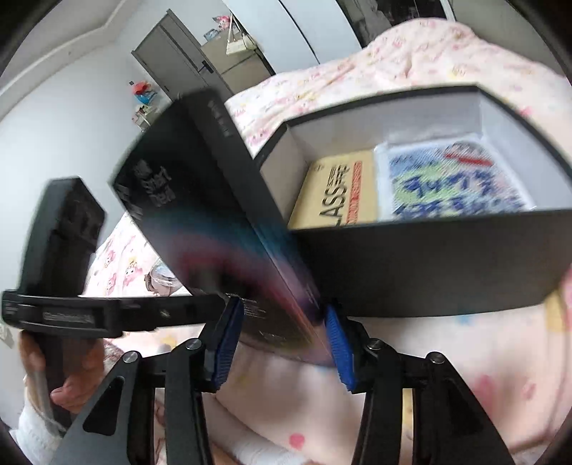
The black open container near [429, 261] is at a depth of 9.9 cm.
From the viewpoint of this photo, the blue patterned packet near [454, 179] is 16.2 cm away.
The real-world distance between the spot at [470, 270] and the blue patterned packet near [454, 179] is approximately 12.1 cm.
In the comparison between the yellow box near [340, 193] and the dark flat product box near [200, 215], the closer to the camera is the dark flat product box.
